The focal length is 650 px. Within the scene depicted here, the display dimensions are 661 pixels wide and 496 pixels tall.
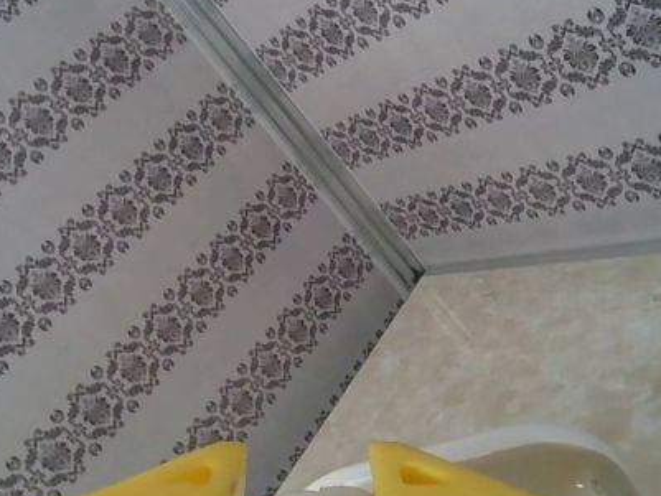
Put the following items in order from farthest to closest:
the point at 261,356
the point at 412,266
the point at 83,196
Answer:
the point at 412,266
the point at 261,356
the point at 83,196

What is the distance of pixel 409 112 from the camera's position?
749mm

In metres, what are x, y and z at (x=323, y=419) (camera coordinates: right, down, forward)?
(-0.010, 0.228, 0.871)

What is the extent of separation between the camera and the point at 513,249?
814mm

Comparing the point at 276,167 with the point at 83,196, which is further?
the point at 276,167

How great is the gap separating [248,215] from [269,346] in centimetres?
17.2

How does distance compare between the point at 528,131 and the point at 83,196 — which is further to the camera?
the point at 83,196

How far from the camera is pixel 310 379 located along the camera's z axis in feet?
2.836

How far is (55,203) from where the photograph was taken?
69.7 centimetres

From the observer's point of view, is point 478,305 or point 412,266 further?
point 412,266

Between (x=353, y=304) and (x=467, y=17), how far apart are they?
43.7 cm

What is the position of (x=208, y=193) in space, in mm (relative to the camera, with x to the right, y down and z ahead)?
(-153, -68, 806)

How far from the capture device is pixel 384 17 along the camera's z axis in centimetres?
67.1

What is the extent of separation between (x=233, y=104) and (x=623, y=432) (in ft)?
1.916

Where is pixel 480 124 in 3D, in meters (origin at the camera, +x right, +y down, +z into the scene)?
(0.161, -0.133, 0.700)

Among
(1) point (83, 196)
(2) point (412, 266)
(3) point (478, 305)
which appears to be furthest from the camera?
(2) point (412, 266)

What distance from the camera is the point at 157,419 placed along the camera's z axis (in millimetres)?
741

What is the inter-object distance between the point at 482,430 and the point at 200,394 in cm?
33.9

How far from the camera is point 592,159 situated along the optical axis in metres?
0.649

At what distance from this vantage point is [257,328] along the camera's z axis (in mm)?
828

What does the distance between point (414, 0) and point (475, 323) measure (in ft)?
1.163

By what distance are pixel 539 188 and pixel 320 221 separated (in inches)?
12.02

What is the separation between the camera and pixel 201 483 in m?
0.078
